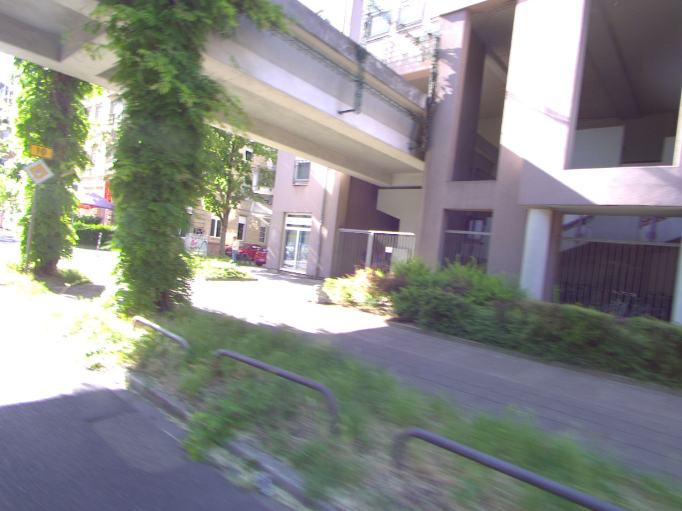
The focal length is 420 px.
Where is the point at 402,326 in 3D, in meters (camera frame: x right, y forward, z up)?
(1.18, 8.04, -1.32)

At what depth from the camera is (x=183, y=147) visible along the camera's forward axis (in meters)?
6.60

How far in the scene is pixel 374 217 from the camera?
66.5 ft

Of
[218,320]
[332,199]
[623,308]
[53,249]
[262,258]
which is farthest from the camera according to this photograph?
[262,258]

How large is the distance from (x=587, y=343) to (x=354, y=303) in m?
5.42

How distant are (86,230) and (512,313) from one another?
25095 mm

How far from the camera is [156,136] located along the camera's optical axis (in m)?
6.18

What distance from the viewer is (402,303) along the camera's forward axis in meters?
8.33

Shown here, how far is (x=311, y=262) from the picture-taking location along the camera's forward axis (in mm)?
18370

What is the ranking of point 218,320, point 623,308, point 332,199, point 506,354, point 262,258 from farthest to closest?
point 262,258
point 332,199
point 623,308
point 506,354
point 218,320

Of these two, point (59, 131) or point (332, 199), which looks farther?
point (332, 199)

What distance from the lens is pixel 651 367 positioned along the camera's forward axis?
18.6 ft

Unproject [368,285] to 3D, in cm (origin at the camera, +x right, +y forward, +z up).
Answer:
(65, 963, -67)

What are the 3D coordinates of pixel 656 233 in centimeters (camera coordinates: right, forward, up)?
(800, 1040, 52)

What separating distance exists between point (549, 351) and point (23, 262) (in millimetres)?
11264

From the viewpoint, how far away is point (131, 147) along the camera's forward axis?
6261 millimetres

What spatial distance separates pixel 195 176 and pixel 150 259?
4.71ft

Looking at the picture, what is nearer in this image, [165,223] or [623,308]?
[165,223]

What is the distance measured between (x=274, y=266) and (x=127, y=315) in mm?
13825

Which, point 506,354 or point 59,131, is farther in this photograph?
point 59,131

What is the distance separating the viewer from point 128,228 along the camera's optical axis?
620 cm

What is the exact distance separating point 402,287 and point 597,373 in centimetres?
391

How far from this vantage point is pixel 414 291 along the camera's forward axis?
827 centimetres
